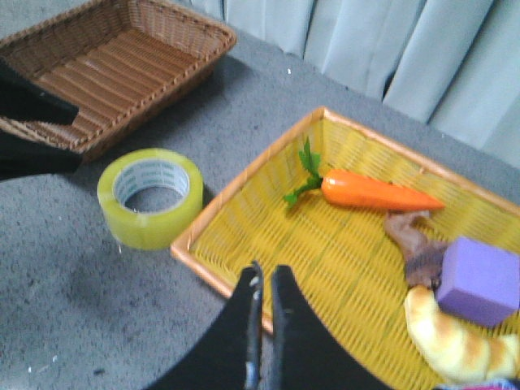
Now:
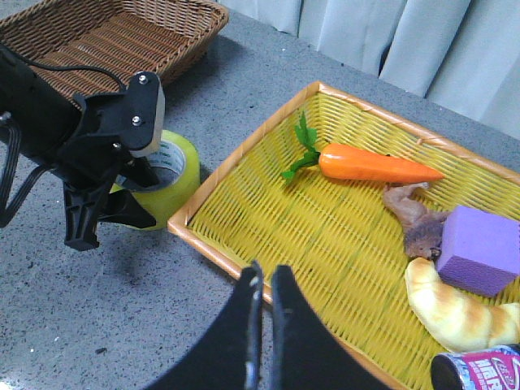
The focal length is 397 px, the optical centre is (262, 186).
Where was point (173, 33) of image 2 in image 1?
[180, 52]
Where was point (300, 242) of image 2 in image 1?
[300, 267]
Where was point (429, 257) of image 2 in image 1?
[429, 287]
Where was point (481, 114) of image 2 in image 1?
[483, 143]
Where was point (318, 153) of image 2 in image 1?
[321, 179]
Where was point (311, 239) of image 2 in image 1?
[312, 264]
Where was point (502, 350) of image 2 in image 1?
[499, 385]
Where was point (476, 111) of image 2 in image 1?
[478, 140]
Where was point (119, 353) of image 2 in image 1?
[116, 374]
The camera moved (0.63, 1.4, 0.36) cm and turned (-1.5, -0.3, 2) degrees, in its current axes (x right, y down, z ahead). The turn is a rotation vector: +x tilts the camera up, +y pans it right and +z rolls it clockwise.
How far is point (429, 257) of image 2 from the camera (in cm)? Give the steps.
In image 1: (429, 287)
Lens distortion: small
With the camera's turn undone = (429, 287) rotated by (1.5, 0.3, -2) degrees = (434, 270)
Parallax in y = 270 - 257 = 13 px
Pixels from centre = 270 - 186 = 84 px
Depth = (focal length * move down - pixels from centre * move ahead) / parallax = (397 * 1.4 - 84 * 0.36) / 13 = (555.8 - 30.24) / 13 = 525.56 / 13 = 40.4 cm
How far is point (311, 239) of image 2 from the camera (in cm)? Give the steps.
In image 1: (312, 264)
Lens distortion: small
With the camera's turn undone = (312, 264) rotated by (1.5, 0.3, -2) degrees = (316, 251)
Parallax in y = 251 - 239 = 12 px
Pixels from centre = 251 - 186 = 65 px
Depth = (focal length * move down - pixels from centre * move ahead) / parallax = (397 * 1.4 - 65 * 0.36) / 12 = (555.8 - 23.4) / 12 = 532.4 / 12 = 44.4 cm
